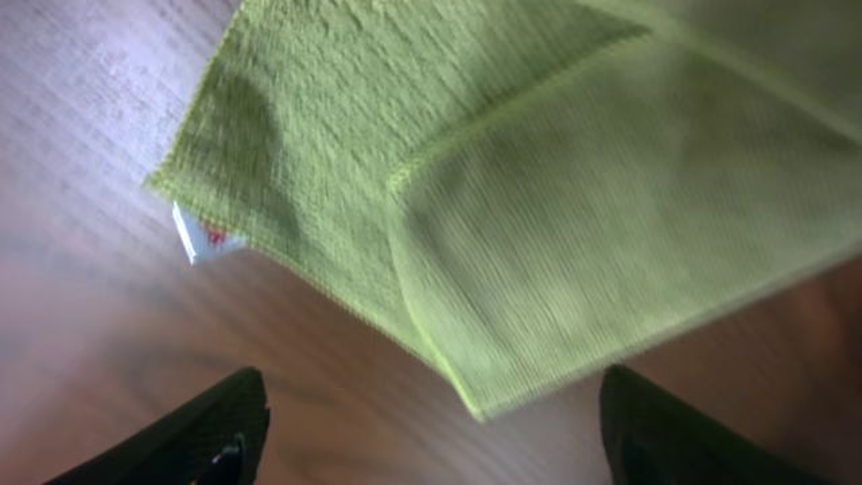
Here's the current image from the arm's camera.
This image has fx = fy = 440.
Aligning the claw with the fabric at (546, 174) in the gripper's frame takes 4.0 cm to the right and 3.0 cm up.
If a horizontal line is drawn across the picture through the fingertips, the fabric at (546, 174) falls above it.
